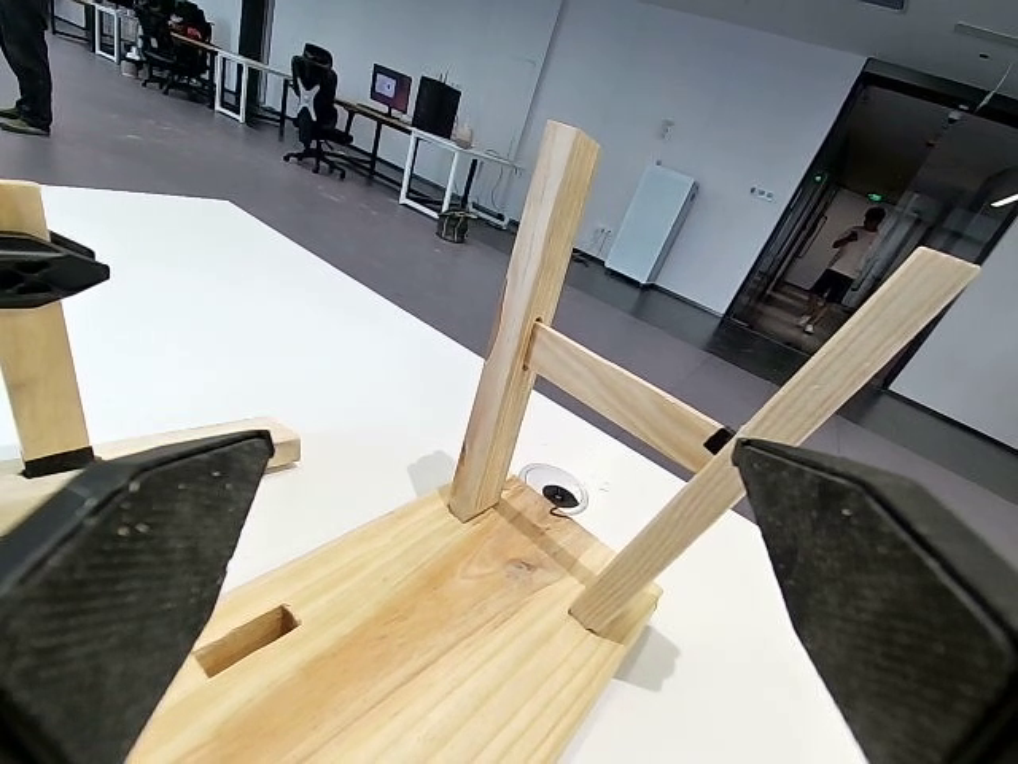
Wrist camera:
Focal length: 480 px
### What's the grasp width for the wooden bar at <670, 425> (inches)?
about 1.0 inches

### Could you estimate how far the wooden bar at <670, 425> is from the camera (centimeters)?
about 22.8 centimeters

